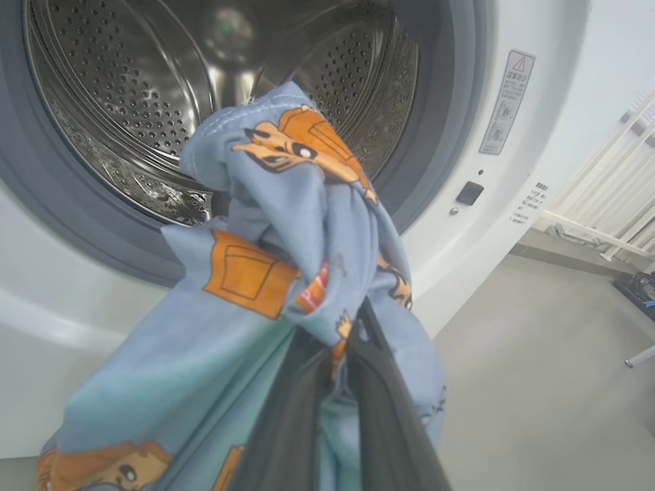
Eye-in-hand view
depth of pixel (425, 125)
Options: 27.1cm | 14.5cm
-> 27.1cm
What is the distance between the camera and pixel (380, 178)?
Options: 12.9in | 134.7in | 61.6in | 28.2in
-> 12.9in
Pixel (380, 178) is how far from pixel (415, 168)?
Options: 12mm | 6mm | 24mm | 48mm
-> 48mm
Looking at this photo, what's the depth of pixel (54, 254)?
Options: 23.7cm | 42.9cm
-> 23.7cm
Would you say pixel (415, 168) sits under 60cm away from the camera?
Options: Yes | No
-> Yes
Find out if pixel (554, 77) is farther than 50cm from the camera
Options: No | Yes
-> No
